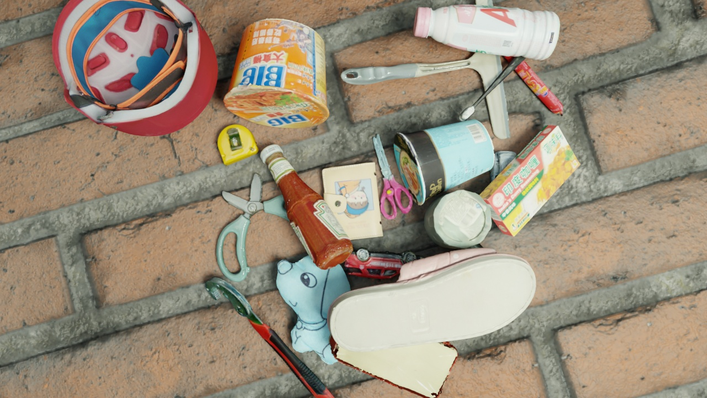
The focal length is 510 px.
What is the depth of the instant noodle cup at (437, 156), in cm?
73.7
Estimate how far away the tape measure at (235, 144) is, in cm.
78.5
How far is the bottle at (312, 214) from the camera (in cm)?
74.2
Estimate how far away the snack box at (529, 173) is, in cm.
73.5
